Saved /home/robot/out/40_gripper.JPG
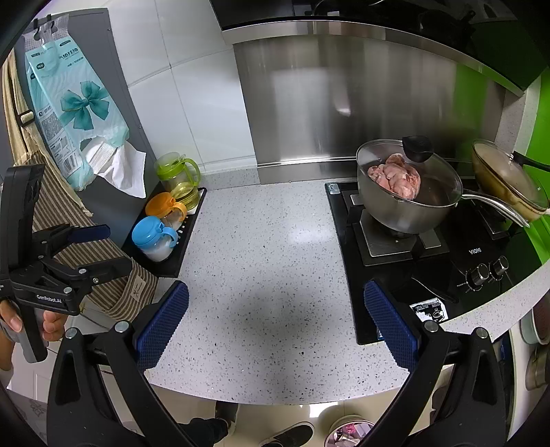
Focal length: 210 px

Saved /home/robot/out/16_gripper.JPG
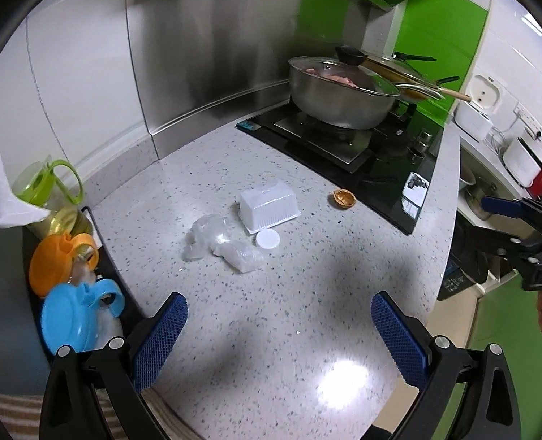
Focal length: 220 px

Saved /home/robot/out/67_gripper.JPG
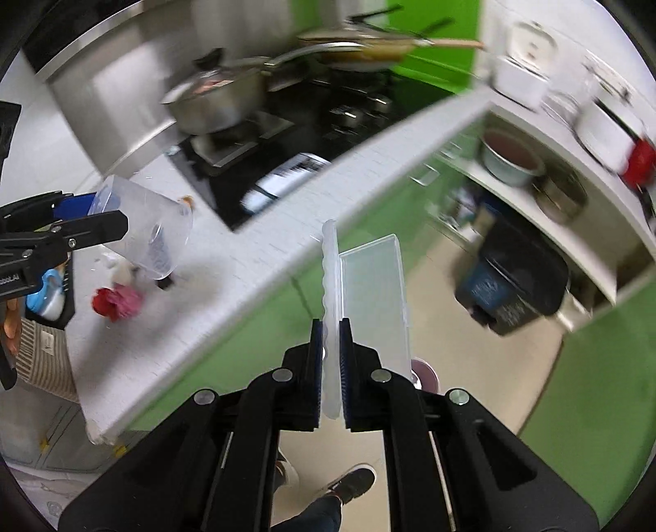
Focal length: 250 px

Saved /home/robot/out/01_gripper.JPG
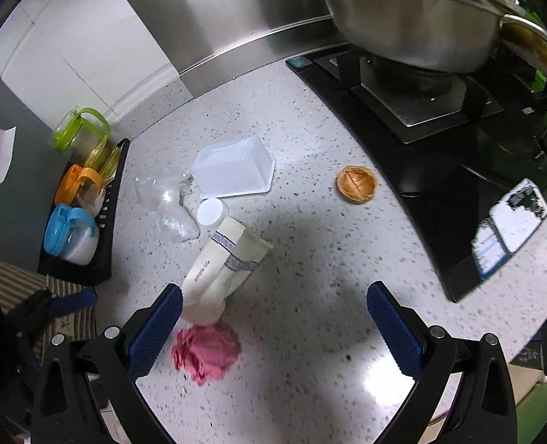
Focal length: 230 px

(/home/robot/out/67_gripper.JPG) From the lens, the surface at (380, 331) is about 6.6 inches away.
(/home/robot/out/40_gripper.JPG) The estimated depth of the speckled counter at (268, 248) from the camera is 17.9 inches.
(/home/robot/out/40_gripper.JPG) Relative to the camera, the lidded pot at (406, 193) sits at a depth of 12.6 inches.
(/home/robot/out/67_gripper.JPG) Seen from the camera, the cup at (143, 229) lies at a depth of 5.3 inches.
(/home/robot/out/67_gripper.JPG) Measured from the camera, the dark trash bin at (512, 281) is 27.0 inches away.
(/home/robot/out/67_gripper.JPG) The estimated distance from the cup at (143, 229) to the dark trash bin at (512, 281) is 36.6 inches.
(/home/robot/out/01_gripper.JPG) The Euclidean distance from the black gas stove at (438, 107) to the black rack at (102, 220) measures 20.6 inches.
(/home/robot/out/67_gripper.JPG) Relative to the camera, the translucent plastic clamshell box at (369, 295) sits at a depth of 7.0 inches.
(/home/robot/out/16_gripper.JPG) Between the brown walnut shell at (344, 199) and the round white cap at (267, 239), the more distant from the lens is the brown walnut shell.
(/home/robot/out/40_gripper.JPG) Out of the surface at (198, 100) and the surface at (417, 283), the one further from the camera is the surface at (198, 100).
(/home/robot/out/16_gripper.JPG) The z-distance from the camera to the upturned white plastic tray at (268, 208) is 11.4 inches.
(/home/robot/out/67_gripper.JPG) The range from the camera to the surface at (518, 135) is 31.4 inches.
